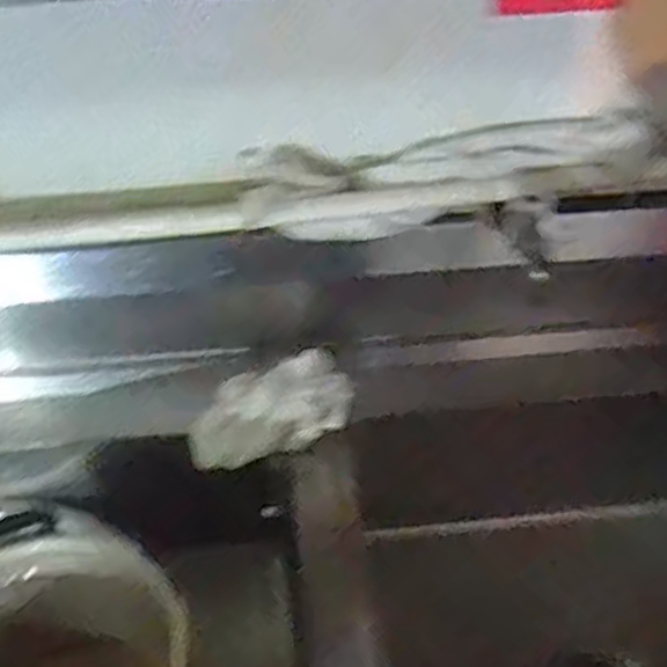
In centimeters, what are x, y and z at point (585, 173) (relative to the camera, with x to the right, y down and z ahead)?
(20.4, -12.9, 67.7)

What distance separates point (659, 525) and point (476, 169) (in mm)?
454

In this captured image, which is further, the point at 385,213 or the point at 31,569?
the point at 385,213

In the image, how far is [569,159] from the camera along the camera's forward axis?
2.210 ft

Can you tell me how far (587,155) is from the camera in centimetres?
67.3

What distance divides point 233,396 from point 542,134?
0.34 meters

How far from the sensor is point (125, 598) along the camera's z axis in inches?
23.81

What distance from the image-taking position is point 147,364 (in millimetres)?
757

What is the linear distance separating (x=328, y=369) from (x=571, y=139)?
0.28 meters

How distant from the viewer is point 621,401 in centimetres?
85.6

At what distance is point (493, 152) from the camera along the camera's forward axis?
0.68 m

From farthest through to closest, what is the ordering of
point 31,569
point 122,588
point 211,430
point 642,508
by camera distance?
1. point 642,508
2. point 211,430
3. point 122,588
4. point 31,569

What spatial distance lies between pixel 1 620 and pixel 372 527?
44.0 centimetres

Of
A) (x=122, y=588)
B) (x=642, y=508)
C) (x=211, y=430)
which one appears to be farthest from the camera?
(x=642, y=508)

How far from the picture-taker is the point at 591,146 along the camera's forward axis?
0.67 m

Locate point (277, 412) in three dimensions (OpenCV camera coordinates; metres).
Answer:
(-0.049, 0.068, 0.663)

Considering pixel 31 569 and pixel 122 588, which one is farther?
pixel 122 588

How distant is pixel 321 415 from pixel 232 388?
0.08 metres

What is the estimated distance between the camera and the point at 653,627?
0.85 m

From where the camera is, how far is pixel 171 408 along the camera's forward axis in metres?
0.83

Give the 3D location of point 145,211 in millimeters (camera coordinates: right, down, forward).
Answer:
(-159, -102, 662)

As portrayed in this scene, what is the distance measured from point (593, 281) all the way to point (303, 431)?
32.0 centimetres

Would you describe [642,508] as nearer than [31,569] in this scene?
No
